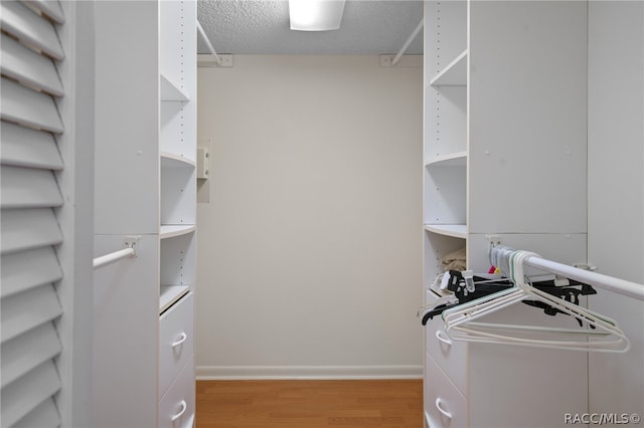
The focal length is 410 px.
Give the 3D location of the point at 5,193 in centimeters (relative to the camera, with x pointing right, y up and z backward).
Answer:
(-32, 2, -41)

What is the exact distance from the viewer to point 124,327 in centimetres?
143

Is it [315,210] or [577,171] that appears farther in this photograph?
[315,210]

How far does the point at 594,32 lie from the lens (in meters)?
1.44

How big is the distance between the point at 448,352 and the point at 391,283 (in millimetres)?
1320

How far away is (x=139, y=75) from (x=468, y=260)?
1.36m

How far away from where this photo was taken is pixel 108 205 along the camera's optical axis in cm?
146

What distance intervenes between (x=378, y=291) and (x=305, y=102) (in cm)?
146

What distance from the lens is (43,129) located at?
0.46 meters

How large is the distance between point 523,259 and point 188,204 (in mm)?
1452

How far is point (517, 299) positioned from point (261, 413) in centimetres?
182

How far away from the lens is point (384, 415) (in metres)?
2.41

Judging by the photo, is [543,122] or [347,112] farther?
[347,112]

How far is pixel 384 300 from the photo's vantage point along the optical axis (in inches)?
115

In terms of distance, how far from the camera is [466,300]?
134 centimetres

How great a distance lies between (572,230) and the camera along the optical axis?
1488 millimetres

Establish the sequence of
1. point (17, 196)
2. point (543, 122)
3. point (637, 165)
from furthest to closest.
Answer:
point (543, 122)
point (637, 165)
point (17, 196)

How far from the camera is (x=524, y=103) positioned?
1472 millimetres

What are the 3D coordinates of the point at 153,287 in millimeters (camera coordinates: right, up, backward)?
(-598, -262, -1439)

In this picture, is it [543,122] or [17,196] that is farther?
[543,122]

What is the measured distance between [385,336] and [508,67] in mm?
2037

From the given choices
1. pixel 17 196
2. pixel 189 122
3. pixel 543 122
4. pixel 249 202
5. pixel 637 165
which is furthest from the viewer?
pixel 249 202

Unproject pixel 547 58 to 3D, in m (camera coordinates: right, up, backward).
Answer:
(0.82, 0.56, -1.47)
